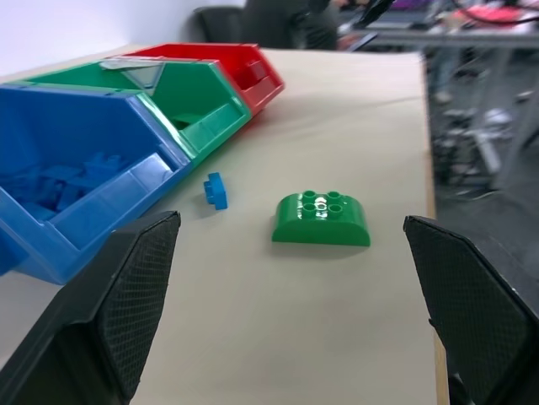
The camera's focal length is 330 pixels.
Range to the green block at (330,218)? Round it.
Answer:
About 21 cm from the camera.
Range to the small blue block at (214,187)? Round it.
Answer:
About 25 cm from the camera.
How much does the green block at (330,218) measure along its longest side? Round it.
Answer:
around 6 cm
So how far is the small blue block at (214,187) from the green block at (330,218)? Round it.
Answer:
Estimated: 9 cm.
